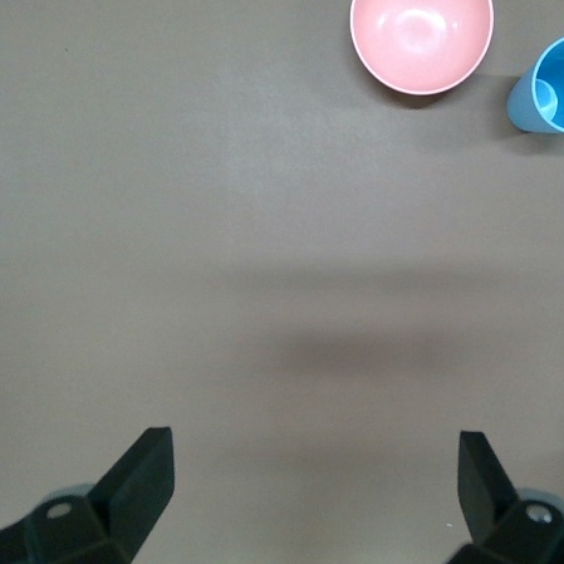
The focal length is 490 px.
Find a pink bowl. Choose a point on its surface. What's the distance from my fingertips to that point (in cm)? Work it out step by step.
Where the fingertips would meet: pixel (320, 441), depth: about 16.4 cm
Pink bowl: pixel (420, 14), depth: about 48.5 cm
Forward = object depth - fingertip depth = 48.5 - 16.4 = 32.1 cm
Right of the fingertips: about 7.9 cm
Down from the fingertips: about -31.1 cm
Straight-line distance = sqrt(forward^2 + right^2 + down^2) = sqrt(32.1^2 + 7.9^2 + (-31.1)^2) = 45.4 cm
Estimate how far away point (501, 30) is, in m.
0.505
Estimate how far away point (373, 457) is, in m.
0.575
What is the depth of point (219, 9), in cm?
49.5
